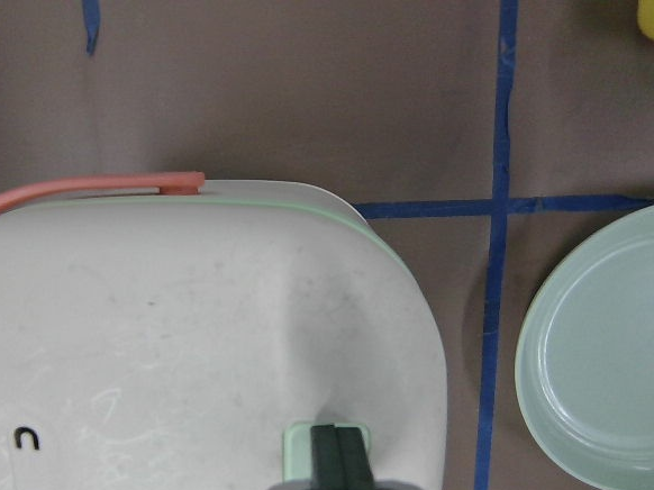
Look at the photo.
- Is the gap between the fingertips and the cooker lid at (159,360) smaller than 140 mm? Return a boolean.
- True
